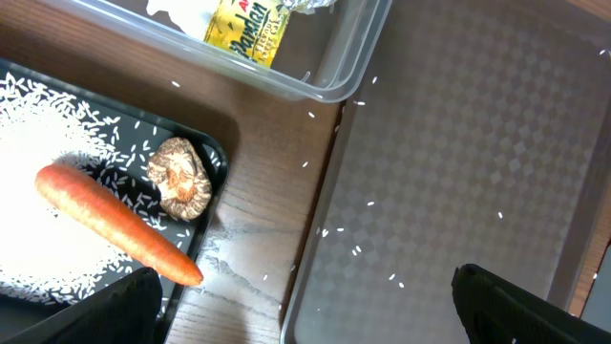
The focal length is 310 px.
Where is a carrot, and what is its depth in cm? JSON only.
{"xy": [67, 186], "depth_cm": 20.7}
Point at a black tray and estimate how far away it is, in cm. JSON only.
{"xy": [22, 313], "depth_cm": 23.7}
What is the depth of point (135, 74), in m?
0.244
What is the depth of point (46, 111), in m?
0.229
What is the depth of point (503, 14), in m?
0.296
